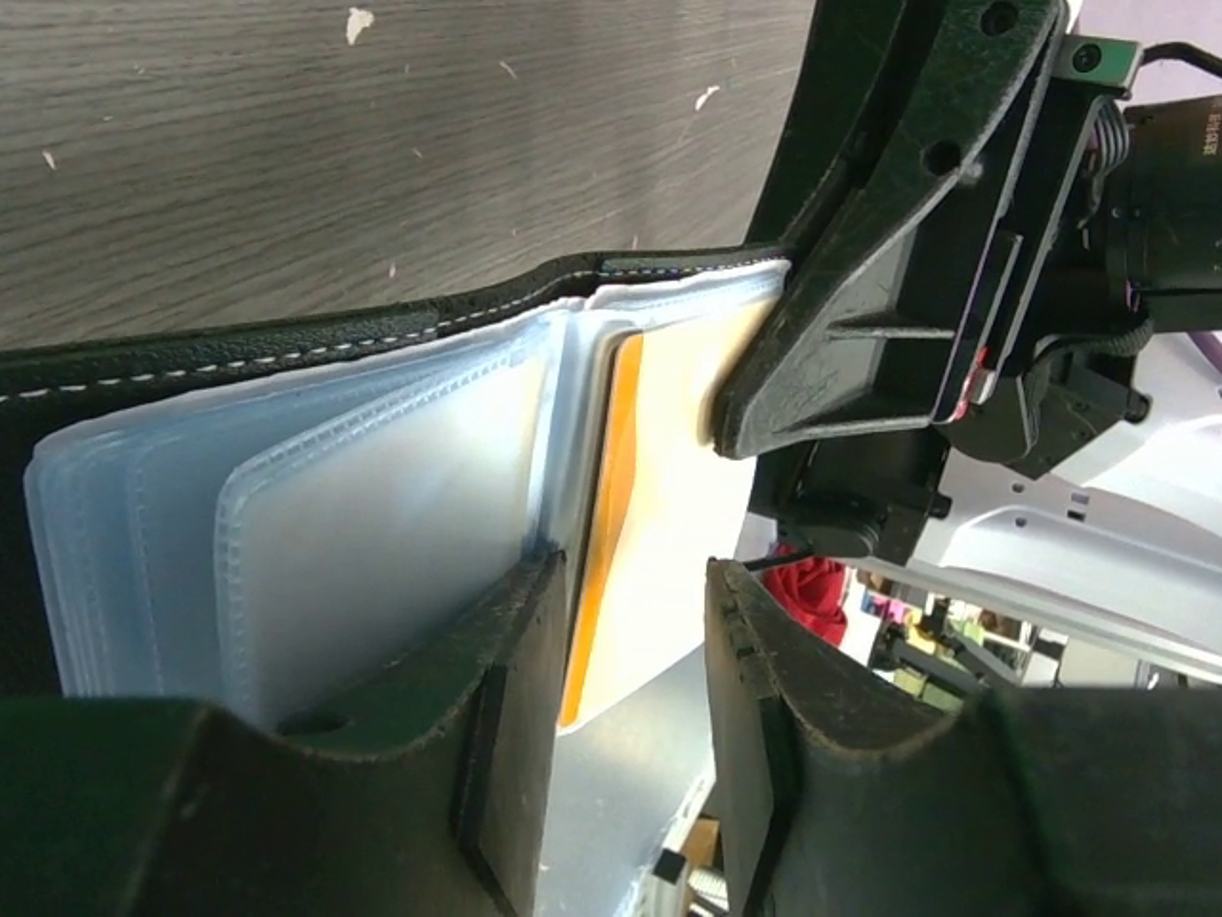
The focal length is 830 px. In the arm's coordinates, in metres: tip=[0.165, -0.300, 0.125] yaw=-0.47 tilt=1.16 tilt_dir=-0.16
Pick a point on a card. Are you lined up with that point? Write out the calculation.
Card: pixel (674, 476)
Where the gripper would land if it went straight down: (189, 430)
Offset right in the image ≈ 0.021 m
Offset up in the image ≈ 0.005 m, ignoring height (the point only appears below the landing spot because of the viewpoint)
Image right, in the arm's axes = (cos(yaw), sin(yaw)) = (cos(-0.47), sin(-0.47)) = (0.892, -0.453)
Image up, in the arm's axes = (-sin(yaw), cos(yaw)) = (0.453, 0.892)
Move = offset right · image right + offset up · image up = 0.021 · (0.892, -0.453) + 0.005 · (0.453, 0.892) = (0.021, -0.005) m
New position = tip + move = (0.165, -0.300) + (0.021, -0.005) = (0.186, -0.305) m
Length of the move = √(0.021² + (-0.005)²) = 0.022 m
Lined up (within 0.02 m)? 0.022 ≥ 0.02, so no
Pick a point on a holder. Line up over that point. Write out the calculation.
Holder: pixel (216, 363)
Where the gripper would land if it went straight down: (189, 430)
Offset right in the image ≈ -0.047 m, ignoring height (the point only appears right of the landing spot because of the viewpoint)
Offset up in the image ≈ 0.056 m
Image right, in the arm's axes = (cos(yaw), sin(yaw)) = (cos(-0.47), sin(-0.47)) = (0.892, -0.453)
Image up, in the arm's axes = (-sin(yaw), cos(yaw)) = (0.453, 0.892)
Move = offset right · image right + offset up · image up = -0.047 · (0.892, -0.453) + 0.056 · (0.453, 0.892) = (-0.017, 0.071) m
New position = tip + move = (0.165, -0.300) + (-0.017, 0.071) = (0.148, -0.229) m
Length of the move = √((-0.017)² + 0.071²) = 0.073 m
Already lined up (within 0.02 m)? 0.073 ≥ 0.02, so no
